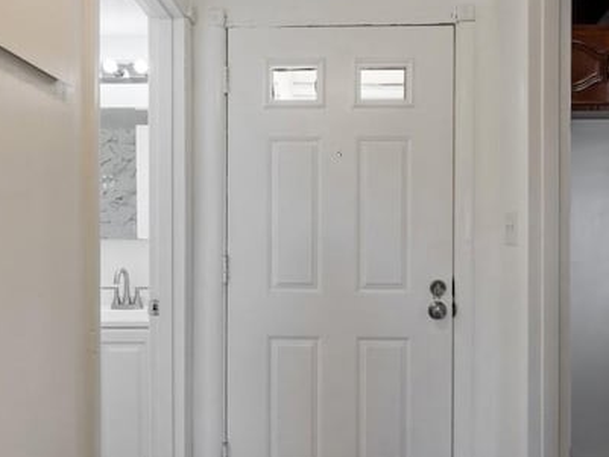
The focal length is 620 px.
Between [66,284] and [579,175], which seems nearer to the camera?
[66,284]

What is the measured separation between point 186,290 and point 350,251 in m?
0.69

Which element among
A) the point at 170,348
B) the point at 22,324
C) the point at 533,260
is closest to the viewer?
the point at 22,324

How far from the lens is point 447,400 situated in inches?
101

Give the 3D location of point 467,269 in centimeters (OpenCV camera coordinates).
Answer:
(68, 17, 256)

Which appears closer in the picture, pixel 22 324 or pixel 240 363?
pixel 22 324

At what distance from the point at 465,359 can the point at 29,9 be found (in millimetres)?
2012

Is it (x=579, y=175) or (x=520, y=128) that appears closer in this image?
(x=520, y=128)

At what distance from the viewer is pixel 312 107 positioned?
263 centimetres

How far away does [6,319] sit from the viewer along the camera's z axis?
3.96ft

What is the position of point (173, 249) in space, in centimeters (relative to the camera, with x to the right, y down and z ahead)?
(-52, 9, 252)

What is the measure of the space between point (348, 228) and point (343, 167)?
255mm

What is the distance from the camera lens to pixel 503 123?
245 cm

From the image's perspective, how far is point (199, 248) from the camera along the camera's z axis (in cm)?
263

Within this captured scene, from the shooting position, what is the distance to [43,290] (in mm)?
1344

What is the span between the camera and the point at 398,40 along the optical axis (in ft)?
8.60

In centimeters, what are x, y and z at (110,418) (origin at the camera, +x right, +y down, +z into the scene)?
(-83, 81, 266)

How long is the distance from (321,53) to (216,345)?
4.27 feet

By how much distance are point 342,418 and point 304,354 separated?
312 mm

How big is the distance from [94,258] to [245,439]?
1.34 metres

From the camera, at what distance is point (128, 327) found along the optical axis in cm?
266

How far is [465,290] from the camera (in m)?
2.56

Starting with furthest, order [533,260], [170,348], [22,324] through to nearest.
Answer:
[170,348]
[533,260]
[22,324]
